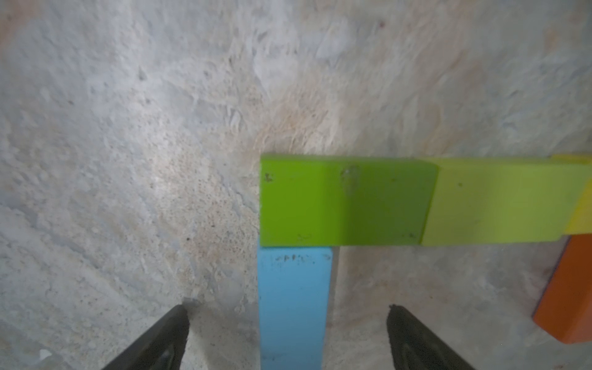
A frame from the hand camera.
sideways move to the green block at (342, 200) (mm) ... 20 right
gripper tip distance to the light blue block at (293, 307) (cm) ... 1.1
